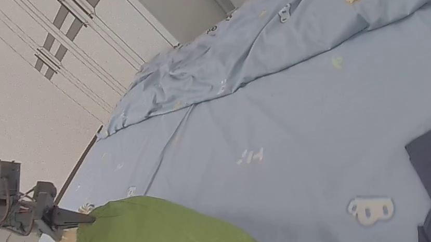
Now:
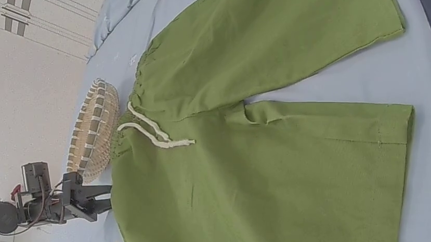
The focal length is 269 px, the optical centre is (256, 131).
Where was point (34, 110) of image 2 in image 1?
[38, 150]
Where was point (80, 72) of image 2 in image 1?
[93, 131]
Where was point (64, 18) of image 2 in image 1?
[91, 81]
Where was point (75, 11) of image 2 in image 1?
[103, 79]
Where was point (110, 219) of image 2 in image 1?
out of view
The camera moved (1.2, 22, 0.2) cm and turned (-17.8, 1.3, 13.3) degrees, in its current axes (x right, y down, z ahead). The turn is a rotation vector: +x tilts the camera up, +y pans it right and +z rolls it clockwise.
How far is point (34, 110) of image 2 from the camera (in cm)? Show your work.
Match in image 1: (38, 150)
Lens distortion: too large to triangulate
Depth by eye ≈ 232.9 cm
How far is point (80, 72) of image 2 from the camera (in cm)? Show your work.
Match in image 1: (93, 131)
Lens distortion: too large to triangulate
Depth by eye ≈ 234.9 cm
